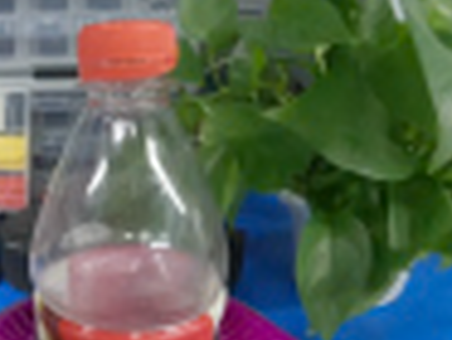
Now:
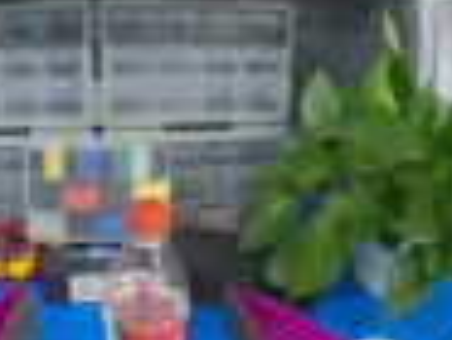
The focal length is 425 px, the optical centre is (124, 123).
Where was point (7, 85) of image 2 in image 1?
out of view
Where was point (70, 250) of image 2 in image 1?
out of view
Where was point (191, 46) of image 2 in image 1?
out of view
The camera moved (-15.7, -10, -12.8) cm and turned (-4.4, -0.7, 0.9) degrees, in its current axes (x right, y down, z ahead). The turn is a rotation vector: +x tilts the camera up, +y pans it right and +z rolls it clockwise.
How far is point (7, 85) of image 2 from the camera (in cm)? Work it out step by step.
Match in image 1: out of view, so can't triangulate
Depth by eye ≈ 58.5 cm
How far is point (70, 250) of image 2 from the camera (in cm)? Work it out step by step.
Match in image 1: out of view, so can't triangulate
Depth by eye ≈ 56.2 cm
